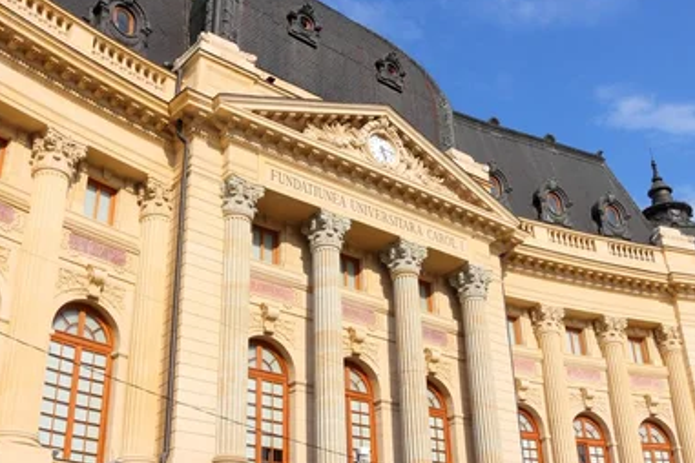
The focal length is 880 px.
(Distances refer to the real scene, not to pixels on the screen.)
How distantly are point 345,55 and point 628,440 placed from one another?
620 inches

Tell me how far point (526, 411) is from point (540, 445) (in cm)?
119

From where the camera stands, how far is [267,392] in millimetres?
21779

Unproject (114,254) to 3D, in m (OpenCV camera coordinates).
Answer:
(-5.52, 0.55, 21.03)

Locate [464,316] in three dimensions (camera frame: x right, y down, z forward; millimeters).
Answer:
(3515, 2553, 26360)

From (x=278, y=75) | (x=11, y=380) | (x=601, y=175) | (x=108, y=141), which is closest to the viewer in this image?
(x=11, y=380)

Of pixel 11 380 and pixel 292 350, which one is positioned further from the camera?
pixel 292 350

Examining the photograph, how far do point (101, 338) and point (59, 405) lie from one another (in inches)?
78.8

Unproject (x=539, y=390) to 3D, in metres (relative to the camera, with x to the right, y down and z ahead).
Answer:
(6.36, 5.30, 28.92)

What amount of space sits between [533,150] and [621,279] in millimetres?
7077

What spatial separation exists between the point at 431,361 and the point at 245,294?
6.89m

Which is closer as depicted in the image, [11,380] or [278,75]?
[11,380]

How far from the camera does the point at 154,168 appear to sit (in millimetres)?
22245

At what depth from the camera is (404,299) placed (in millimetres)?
24503

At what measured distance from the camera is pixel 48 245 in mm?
19095

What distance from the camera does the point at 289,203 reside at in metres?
23.2

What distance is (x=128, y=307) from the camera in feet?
67.9

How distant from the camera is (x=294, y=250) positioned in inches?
945

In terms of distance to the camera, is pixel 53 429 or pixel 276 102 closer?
pixel 53 429

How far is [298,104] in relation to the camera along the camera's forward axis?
23.4 meters

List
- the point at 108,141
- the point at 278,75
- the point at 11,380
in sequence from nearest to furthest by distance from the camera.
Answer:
the point at 11,380 < the point at 108,141 < the point at 278,75

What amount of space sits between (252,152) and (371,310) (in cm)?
568

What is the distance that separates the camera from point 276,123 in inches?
902
